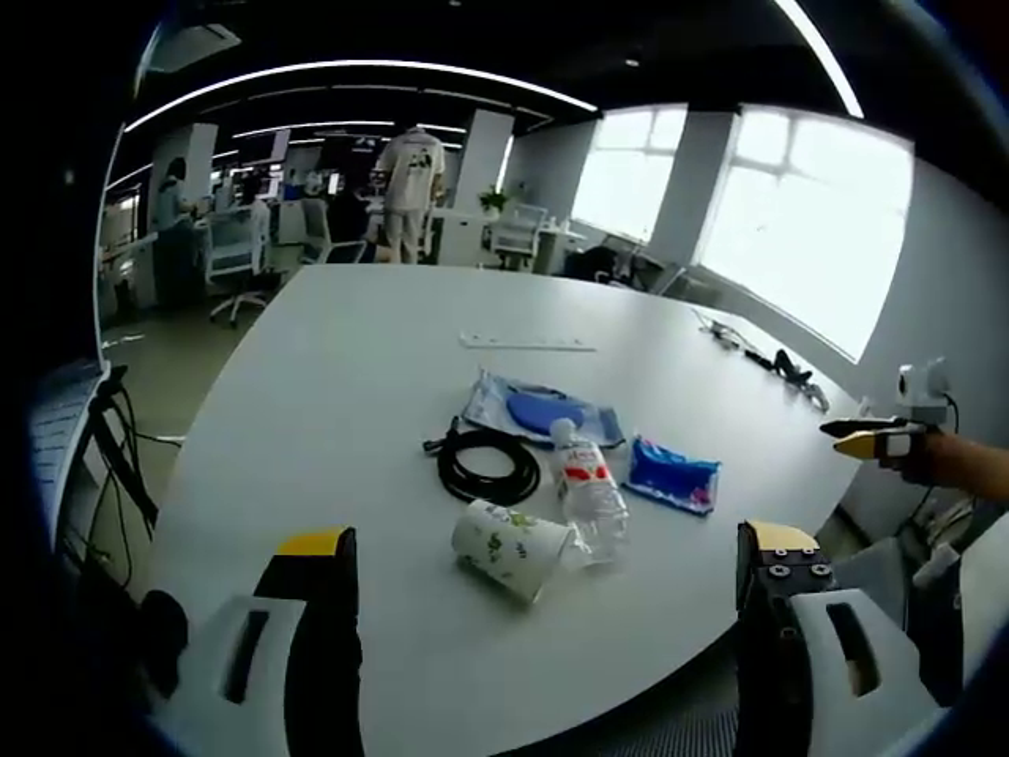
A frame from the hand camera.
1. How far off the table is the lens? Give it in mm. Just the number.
278
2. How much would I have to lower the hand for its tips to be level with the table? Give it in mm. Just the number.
171
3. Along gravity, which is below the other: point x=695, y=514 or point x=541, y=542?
point x=695, y=514
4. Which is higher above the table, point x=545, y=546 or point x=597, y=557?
point x=545, y=546
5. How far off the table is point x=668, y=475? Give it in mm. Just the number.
17
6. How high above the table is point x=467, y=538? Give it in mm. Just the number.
41
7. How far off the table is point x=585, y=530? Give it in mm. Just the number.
21
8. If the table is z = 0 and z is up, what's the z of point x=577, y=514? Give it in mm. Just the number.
29
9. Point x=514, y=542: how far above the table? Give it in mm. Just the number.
58
